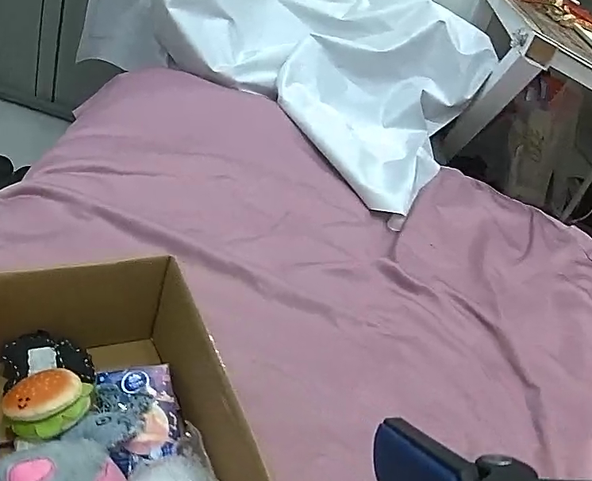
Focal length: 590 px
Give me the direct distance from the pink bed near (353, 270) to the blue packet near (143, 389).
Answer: 0.270 m.
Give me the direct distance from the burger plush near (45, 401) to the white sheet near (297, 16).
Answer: 0.739 m.
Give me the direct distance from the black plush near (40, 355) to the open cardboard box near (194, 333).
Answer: 0.111 m.
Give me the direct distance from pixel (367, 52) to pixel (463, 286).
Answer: 0.410 m.
